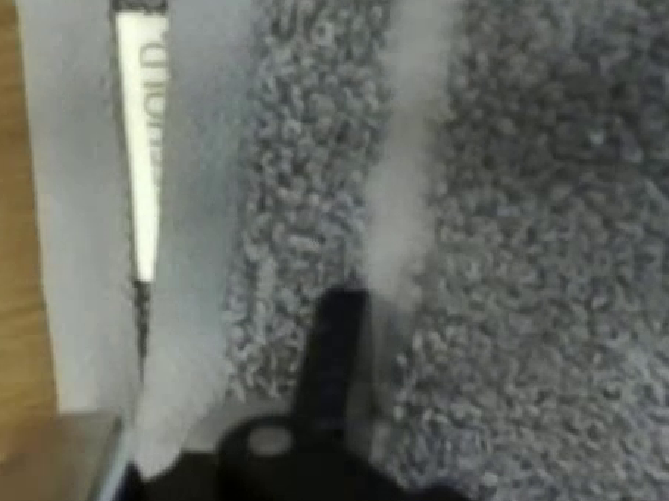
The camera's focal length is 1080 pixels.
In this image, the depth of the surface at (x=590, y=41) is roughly 145 mm.
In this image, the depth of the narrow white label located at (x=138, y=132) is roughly 158 mm.
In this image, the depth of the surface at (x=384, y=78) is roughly 149 mm.
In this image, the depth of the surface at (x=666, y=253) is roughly 152 mm.
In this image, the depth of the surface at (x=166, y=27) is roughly 149 mm.
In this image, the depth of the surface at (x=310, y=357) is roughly 137 mm.
